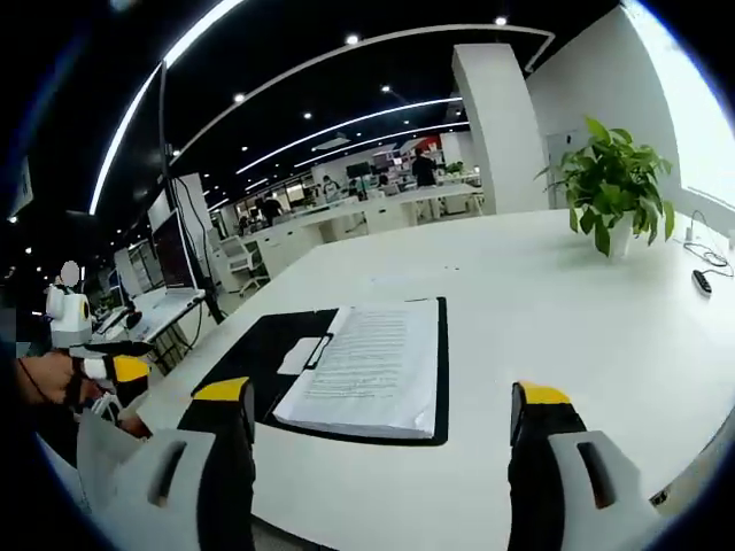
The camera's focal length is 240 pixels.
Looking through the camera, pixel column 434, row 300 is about 48.7 cm away.
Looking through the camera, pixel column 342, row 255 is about 102.0 cm away.
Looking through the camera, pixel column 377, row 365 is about 34.1 cm away.
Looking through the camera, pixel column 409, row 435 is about 21.8 cm away.
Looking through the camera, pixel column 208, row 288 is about 54.5 cm away.
